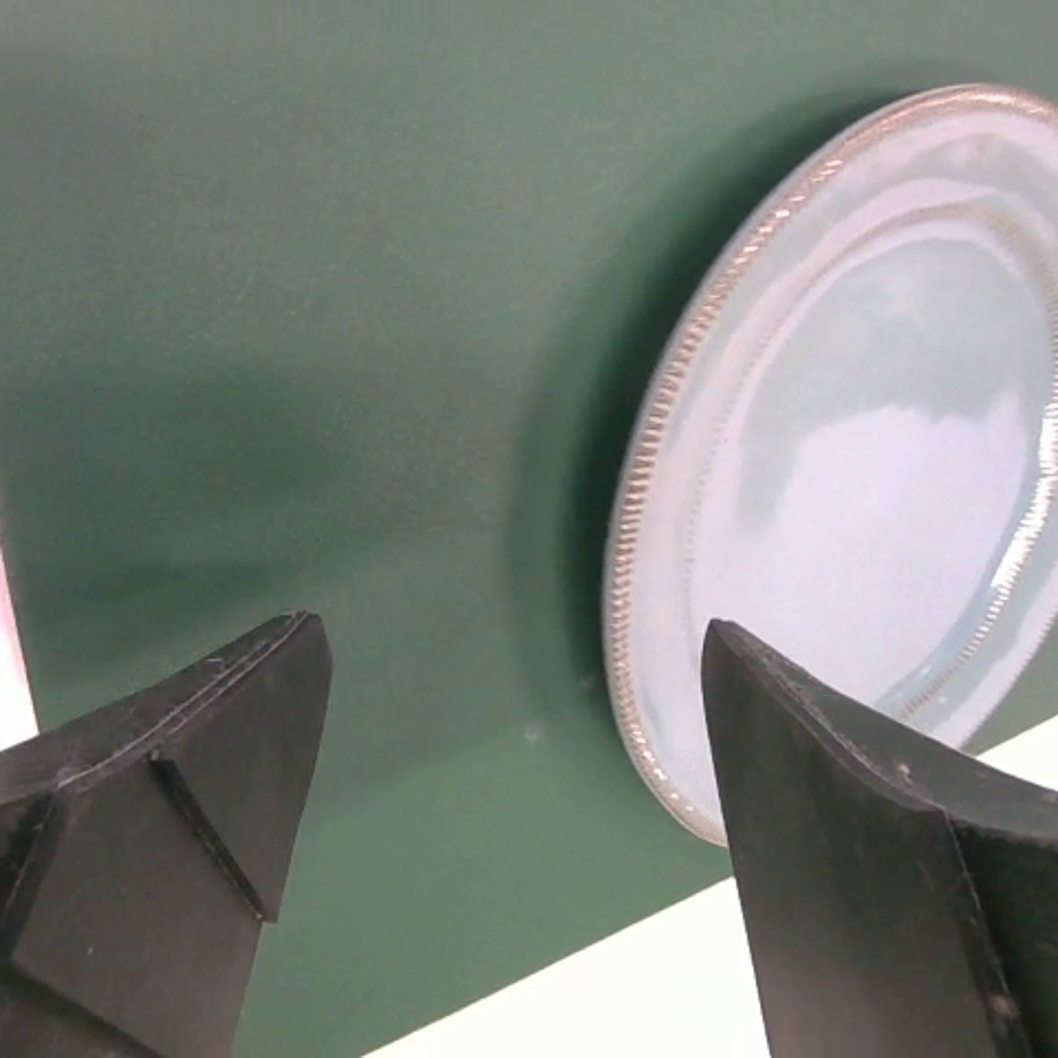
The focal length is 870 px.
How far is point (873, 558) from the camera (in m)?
0.264
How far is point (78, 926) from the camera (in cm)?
7.1
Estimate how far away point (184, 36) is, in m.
0.134
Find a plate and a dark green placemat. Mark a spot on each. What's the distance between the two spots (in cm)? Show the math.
Plate: pixel (876, 446), depth: about 24.7 cm
Dark green placemat: pixel (322, 281), depth: about 15.7 cm
Gap in the image plane: about 13.8 cm
Depth gap = 24.7 - 15.7 = 9.0 cm
Straight-line distance = sqrt(gap in the image plane^2 + depth gap^2) = sqrt(13.8^2 + 9.0^2) = 16.5 cm
